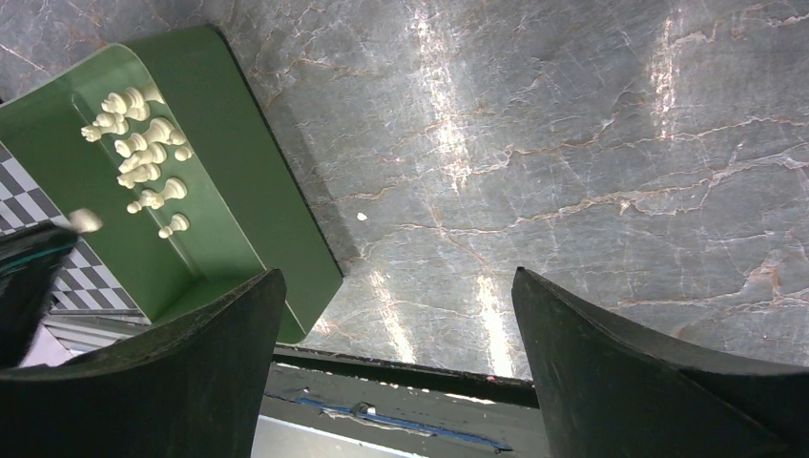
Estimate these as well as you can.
Distance from the jaw tips to the small pawn located at column 153, row 155 along the approach axis? No need to be exact. Reply in plain English.
16 centimeters or so.
What lateral offset do the fingertips have to make up to be aligned with the small pawn located at column 153, row 155? No need to be exact. Reply in plain English.
Should be 19 centimeters to the left.
How far is the green tray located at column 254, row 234 displaced sideways from the gripper fingers? No need to be exact. Reply in plain English.
Probably 9 centimeters to the left.
Along the approach direction, how far is the green tray past the fingertips? No need to be exact. Reply in plain English.
7 centimeters forward.
